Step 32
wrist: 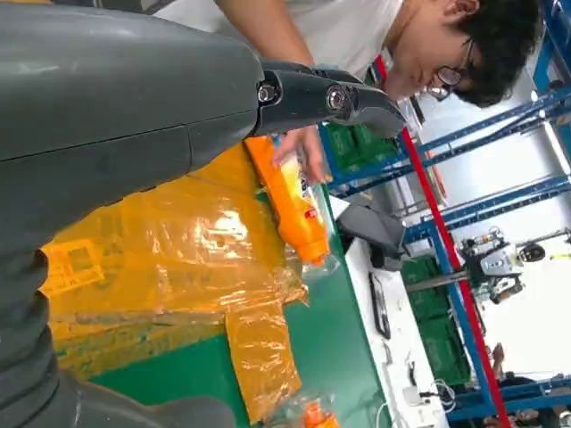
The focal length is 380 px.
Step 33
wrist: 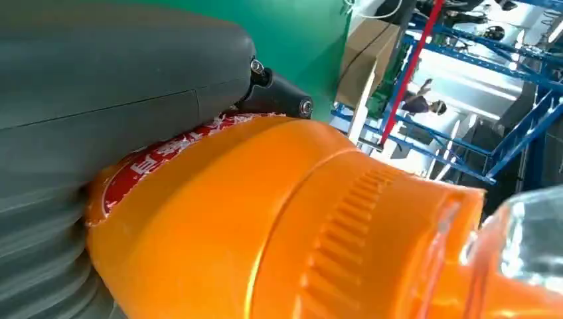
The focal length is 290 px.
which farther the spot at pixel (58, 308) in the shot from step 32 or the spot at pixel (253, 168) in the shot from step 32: the spot at pixel (253, 168) in the shot from step 32
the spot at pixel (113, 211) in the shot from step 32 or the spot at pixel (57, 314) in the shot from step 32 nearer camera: the spot at pixel (57, 314) in the shot from step 32
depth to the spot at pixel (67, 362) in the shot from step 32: 10.7 in
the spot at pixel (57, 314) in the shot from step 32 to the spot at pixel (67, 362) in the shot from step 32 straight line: 1.3 in
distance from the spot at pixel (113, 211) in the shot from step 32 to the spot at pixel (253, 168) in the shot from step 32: 11.1 in
